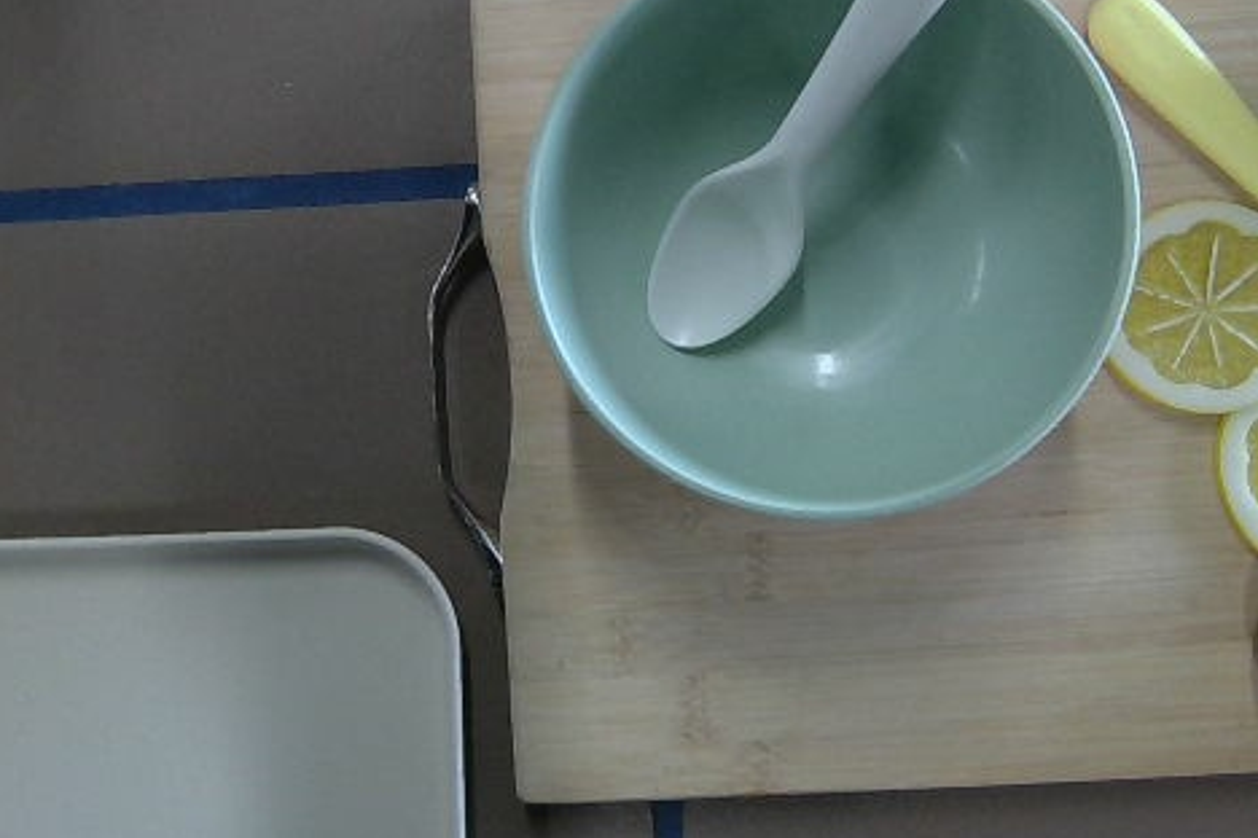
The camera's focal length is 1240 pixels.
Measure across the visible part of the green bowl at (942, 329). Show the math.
Actual span ≈ 13.5 cm
Edge pixels: (547, 121), (1116, 324)
Span in pixels = sqrt((1116 - 547)^2 + (324 - 121)^2) = 604 px
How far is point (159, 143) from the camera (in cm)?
38.1
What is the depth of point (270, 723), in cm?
37.0
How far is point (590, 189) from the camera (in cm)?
30.7
